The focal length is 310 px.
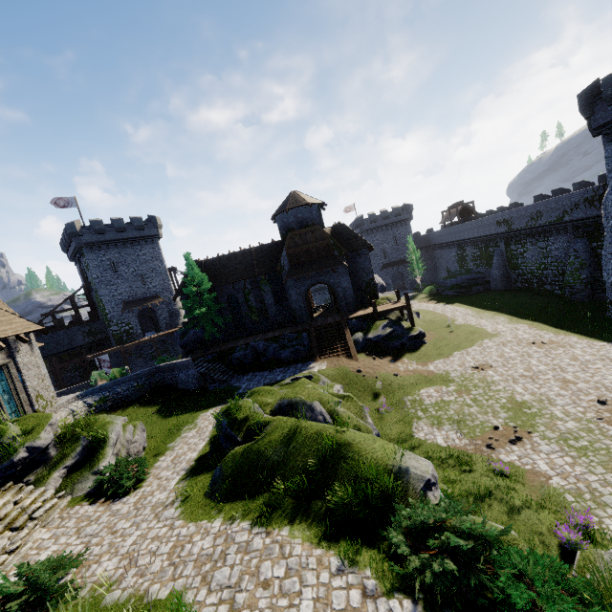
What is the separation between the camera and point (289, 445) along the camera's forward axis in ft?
34.4

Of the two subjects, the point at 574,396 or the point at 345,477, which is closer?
the point at 345,477

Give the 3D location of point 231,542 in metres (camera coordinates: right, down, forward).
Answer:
(-1.94, 6.20, 8.02)

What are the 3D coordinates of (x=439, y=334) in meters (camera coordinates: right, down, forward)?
(12.68, 2.68, 29.08)

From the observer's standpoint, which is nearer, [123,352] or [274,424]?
[274,424]

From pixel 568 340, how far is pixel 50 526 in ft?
97.3

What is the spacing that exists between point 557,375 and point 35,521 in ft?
81.4

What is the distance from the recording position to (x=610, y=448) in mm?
11578

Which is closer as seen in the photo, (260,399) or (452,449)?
(452,449)

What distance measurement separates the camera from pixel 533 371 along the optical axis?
60.5ft

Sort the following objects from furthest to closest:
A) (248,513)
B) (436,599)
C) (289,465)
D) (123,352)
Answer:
(123,352) → (289,465) → (248,513) → (436,599)

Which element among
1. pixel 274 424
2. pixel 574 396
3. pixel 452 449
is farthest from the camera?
pixel 574 396

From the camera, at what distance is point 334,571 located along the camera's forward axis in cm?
680

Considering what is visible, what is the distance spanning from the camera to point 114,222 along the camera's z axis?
42.3 m

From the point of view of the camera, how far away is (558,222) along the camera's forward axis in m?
31.0

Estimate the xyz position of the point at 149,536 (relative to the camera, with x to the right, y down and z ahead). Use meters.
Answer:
(-4.68, 6.92, 9.16)

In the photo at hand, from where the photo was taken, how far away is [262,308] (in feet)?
110

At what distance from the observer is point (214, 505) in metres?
9.91

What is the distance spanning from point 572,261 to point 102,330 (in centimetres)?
5658

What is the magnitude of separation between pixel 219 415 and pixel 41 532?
6743mm

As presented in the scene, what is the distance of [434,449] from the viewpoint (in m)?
13.5

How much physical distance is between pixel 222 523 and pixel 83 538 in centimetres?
494

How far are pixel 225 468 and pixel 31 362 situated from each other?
1587cm
